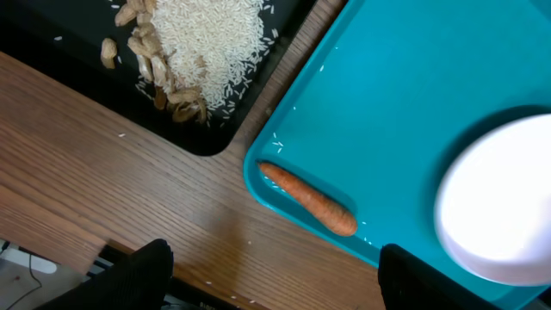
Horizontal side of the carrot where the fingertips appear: left
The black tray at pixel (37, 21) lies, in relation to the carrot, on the left side of it in the image.
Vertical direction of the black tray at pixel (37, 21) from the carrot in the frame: up
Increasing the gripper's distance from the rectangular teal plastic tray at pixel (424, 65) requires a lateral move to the left.
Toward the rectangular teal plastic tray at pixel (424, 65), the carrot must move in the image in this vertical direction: up.
